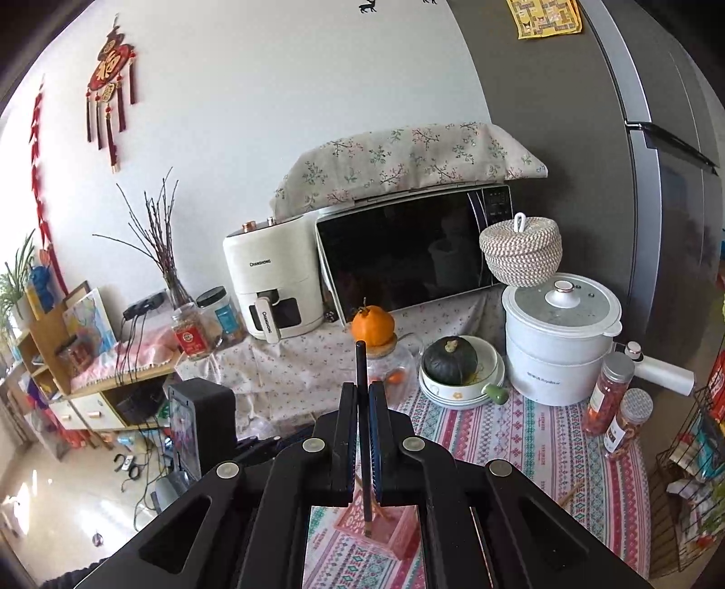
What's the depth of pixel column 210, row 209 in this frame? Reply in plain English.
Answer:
It's 76.4cm away.
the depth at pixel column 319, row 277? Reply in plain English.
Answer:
71.7cm.
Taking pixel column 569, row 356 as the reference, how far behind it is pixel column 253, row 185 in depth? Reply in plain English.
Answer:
That's about 40.9cm.
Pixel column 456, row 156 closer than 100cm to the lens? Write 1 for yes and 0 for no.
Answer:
1
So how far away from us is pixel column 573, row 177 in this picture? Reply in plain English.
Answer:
Roughly 46.6cm.
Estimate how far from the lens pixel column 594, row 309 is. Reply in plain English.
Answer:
Estimated at 35.2cm.
